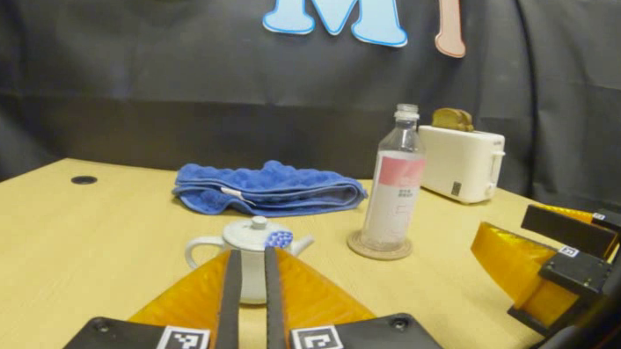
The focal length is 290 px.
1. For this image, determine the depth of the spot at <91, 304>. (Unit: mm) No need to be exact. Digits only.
172
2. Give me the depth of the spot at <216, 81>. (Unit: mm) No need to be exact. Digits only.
578
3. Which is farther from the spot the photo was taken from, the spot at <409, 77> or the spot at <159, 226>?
spot at <409, 77>
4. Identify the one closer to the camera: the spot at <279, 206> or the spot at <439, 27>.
spot at <279, 206>
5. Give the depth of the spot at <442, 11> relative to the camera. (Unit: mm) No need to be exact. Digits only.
662
